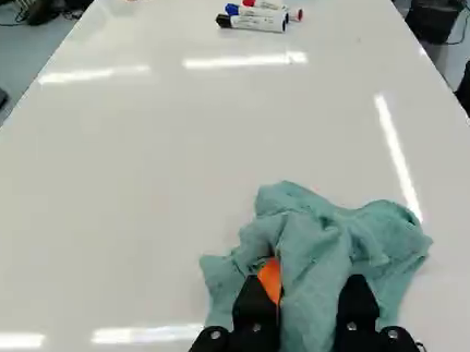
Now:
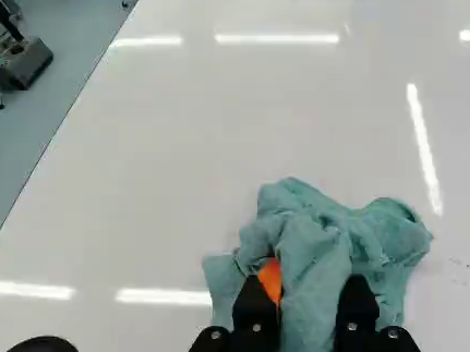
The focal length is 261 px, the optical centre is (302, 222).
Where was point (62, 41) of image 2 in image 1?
[18, 81]
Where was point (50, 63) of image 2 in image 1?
[4, 104]
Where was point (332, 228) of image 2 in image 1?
moved
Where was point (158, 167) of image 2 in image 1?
[37, 262]
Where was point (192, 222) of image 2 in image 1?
[66, 337]
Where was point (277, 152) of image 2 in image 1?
[180, 229]
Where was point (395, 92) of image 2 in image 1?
[319, 143]
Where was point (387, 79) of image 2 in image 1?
[311, 128]
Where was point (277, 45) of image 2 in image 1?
[194, 96]
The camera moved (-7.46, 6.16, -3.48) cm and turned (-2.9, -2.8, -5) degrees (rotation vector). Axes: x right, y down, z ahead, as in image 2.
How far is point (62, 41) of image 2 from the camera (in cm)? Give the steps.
Match in image 1: (18, 81)
Lens distortion: too large to triangulate
Depth ≈ 185.1 cm
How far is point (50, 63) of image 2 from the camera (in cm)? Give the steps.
Match in image 1: (4, 104)
Lens distortion: too large to triangulate
Depth ≈ 171.9 cm
